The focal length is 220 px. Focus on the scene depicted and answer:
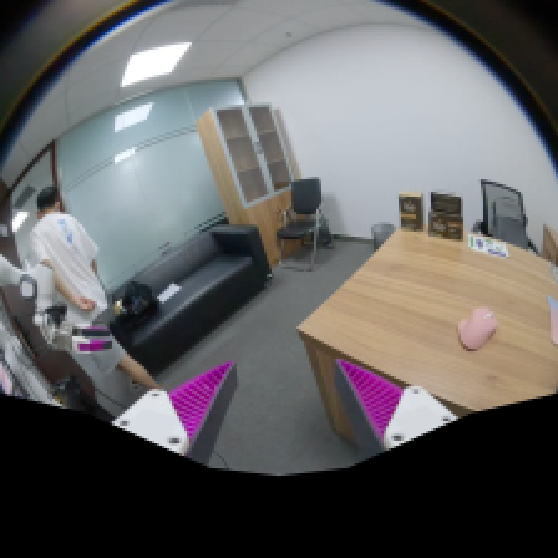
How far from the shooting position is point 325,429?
83.5cm

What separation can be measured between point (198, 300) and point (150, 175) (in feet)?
4.980

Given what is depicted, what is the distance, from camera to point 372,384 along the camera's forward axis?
10.8 cm

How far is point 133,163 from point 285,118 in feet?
5.947

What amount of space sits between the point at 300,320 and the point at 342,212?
1.425 metres

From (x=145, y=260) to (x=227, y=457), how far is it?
204.3 cm

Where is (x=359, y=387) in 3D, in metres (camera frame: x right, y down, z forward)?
(0.047, 0.064, 0.111)

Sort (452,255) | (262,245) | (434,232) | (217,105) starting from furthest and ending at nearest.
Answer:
(217,105)
(262,245)
(434,232)
(452,255)

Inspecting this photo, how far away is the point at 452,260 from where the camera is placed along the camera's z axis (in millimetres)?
518

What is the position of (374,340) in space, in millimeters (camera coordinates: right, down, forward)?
(193, 125, 400)

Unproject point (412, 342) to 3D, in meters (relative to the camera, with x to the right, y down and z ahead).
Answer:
(0.263, 0.127, 0.360)

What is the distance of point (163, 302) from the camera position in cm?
160.8

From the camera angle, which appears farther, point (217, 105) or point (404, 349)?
point (217, 105)

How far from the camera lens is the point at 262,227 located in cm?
223.1

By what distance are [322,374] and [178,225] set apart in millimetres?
2253

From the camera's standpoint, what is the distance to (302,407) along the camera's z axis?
38.52 inches

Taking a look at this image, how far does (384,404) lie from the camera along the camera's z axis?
8.5cm

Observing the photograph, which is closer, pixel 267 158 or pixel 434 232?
pixel 434 232

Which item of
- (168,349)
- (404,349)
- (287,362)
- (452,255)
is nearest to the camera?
(404,349)

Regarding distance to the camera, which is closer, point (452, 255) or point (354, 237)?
point (452, 255)

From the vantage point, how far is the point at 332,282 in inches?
73.23

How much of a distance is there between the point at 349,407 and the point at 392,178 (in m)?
2.149

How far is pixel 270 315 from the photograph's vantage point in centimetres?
171.1
